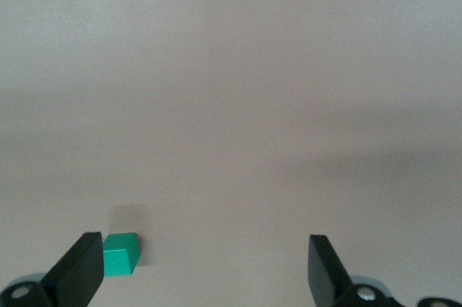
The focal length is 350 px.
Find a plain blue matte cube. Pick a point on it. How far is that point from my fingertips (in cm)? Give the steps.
Where the fingertips would meet: pixel (209, 243), depth ≈ 16.4 cm
Plain blue matte cube: pixel (120, 246), depth ≈ 56.8 cm
Forward = object depth - fingertip depth = 56.8 - 16.4 = 40.4 cm
Right of the fingertips ≈ -17.2 cm
Down from the fingertips ≈ 15.3 cm
Straight-line distance = sqrt(forward^2 + right^2 + down^2) = sqrt(40.4^2 + (-17.2)^2 + 15.3^2) = 46.5 cm
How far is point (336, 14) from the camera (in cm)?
51.7
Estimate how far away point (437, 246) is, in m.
0.596
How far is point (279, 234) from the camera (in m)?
0.596
